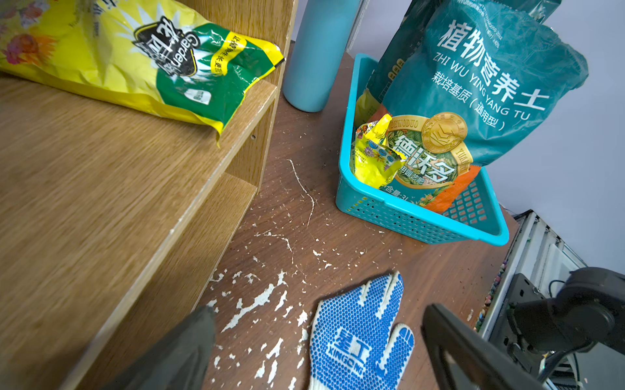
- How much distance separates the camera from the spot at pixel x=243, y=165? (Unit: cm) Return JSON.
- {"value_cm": 28.7}
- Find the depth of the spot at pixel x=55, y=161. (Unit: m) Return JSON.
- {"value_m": 0.107}
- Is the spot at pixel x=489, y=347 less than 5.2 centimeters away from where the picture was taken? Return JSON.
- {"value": false}
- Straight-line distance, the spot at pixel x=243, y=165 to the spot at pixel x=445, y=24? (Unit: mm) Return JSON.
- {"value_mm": 297}
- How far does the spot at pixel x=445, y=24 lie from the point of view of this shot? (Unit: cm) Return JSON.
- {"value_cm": 26.6}
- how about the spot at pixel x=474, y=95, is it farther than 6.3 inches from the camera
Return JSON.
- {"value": true}
